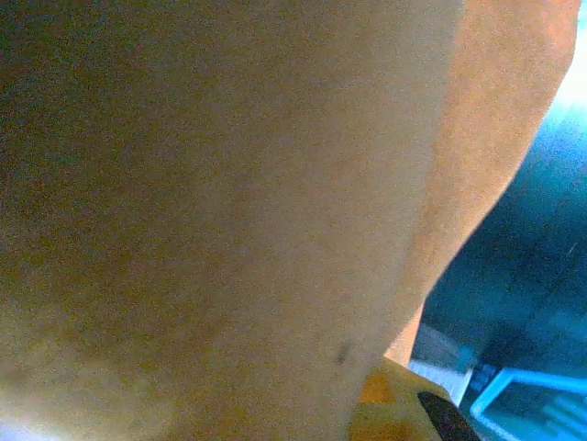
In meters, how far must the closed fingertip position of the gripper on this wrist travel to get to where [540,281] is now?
0.41

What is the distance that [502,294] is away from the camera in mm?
444

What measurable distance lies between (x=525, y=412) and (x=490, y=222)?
404mm

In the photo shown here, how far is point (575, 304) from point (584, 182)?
16.2cm

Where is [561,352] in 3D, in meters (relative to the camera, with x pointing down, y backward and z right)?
(0.166, -0.444, 0.338)

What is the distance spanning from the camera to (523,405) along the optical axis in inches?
22.52

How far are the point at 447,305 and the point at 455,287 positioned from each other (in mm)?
53

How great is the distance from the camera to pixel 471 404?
2.215ft

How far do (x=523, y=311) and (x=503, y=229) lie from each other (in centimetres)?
13.5

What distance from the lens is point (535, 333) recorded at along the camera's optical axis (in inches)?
17.81

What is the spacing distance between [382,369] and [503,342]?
53.4 cm

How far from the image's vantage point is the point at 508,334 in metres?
0.48

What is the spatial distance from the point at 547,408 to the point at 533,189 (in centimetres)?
40.6

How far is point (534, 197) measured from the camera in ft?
1.10

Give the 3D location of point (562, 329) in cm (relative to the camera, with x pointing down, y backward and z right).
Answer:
(13.0, -41.9, 32.0)

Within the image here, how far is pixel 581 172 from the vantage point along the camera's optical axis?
297 millimetres

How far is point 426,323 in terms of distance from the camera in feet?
1.95

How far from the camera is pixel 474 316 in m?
0.50

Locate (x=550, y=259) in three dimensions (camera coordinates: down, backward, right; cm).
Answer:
(4.1, -36.9, 26.9)
